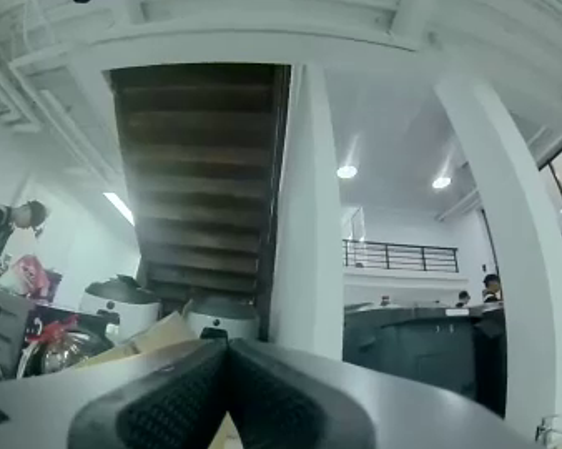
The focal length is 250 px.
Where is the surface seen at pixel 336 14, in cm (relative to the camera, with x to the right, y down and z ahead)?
(40.8, -131.3, 132.5)

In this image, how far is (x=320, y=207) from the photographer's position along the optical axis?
3.258 feet

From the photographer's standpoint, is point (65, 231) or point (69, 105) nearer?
point (69, 105)

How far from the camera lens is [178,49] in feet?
4.179

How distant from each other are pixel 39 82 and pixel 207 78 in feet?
5.047

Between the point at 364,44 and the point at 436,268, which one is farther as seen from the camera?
the point at 436,268

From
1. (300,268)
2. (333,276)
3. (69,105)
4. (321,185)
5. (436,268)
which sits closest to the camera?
(333,276)

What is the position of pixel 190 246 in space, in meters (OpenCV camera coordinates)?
(-0.892, 0.230, 2.378)

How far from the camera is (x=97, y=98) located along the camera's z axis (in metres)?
1.545

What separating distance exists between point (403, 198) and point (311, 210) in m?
6.676

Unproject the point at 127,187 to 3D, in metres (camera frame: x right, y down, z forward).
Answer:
(-1.370, -0.336, 1.971)

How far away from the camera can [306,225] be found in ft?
3.820

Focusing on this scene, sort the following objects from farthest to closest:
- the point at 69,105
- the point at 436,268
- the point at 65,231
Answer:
the point at 436,268, the point at 65,231, the point at 69,105

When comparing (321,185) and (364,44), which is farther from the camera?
(364,44)

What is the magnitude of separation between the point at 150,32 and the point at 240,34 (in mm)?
551

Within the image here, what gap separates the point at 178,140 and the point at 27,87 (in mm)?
1377

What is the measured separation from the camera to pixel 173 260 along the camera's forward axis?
2.484 m

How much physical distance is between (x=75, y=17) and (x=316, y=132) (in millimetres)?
1907

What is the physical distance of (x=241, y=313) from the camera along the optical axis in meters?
1.621

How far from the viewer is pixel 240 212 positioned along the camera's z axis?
2.254 m

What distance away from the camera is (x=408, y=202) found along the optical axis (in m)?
6.944

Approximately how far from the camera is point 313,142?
1.149m

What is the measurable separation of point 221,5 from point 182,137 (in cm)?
102.2
